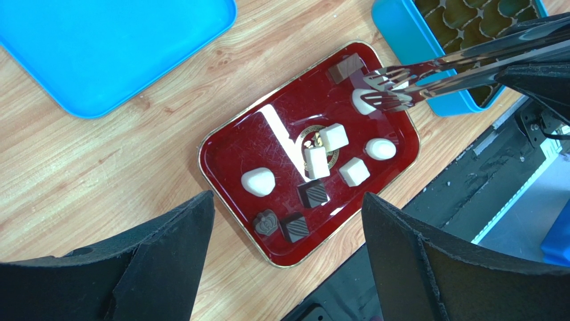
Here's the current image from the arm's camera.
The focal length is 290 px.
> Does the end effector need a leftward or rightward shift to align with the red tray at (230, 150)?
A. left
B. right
A.
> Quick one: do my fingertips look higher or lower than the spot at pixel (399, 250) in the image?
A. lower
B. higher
B.
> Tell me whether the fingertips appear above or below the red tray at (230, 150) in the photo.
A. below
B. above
A.
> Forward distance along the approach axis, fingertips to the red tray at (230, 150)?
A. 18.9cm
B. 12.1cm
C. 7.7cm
B.
